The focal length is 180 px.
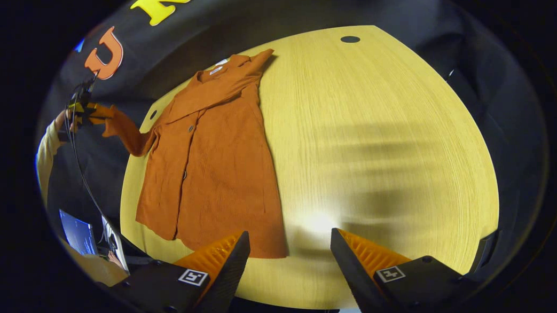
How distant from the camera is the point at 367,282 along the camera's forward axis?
0.057 meters

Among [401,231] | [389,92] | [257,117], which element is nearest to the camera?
[401,231]

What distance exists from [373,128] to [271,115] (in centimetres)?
18.2

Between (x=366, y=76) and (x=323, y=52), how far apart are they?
0.523 ft

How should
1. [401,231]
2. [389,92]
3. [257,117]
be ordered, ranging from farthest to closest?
[257,117] → [389,92] → [401,231]

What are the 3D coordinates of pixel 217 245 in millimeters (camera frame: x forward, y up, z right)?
(110, -77, -48)

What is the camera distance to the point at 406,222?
0.149m

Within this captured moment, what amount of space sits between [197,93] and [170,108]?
153 millimetres

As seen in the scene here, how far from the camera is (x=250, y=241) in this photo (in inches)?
8.54

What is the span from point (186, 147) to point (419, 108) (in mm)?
476

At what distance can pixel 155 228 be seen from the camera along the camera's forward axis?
1.046 ft

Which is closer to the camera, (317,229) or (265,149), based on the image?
(317,229)

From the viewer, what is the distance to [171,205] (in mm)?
317

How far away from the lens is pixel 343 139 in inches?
9.15

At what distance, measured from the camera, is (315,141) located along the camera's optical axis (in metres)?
0.249

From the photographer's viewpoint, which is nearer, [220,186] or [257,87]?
[220,186]

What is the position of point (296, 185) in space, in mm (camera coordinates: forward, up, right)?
(233, -46, 24)

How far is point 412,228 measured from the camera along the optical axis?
141mm

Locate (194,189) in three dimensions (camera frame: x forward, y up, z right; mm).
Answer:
(303, -72, -165)

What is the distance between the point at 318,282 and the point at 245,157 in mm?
243

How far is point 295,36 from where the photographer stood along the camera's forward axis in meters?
0.455

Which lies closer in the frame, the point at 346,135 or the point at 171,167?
the point at 346,135

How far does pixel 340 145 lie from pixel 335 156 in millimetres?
22
